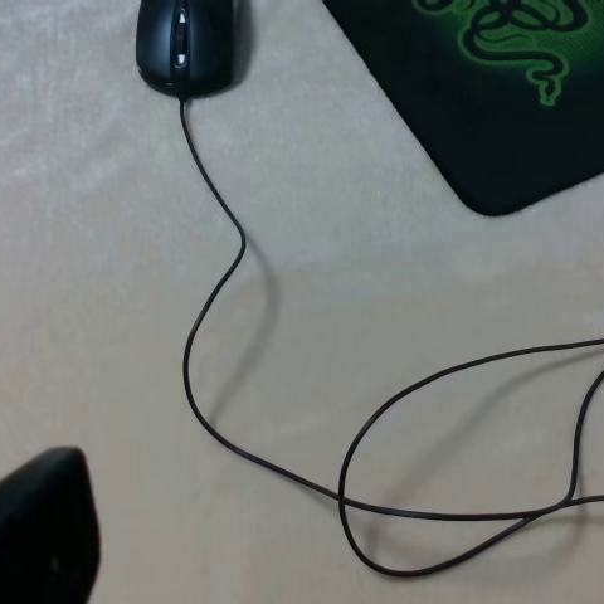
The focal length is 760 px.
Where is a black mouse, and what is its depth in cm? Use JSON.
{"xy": [185, 37], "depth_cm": 45.6}
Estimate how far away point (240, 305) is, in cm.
38.9
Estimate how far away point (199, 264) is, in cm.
40.2
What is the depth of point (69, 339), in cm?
38.0
